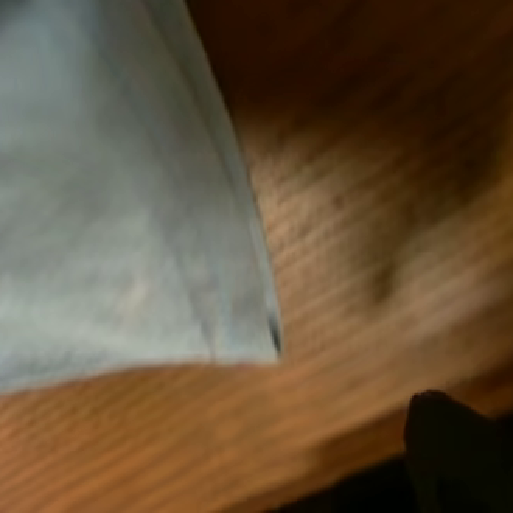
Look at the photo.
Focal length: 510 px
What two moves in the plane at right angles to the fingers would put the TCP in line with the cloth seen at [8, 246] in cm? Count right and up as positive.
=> -3.7, +2.6
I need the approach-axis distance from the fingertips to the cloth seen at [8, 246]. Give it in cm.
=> 1.9
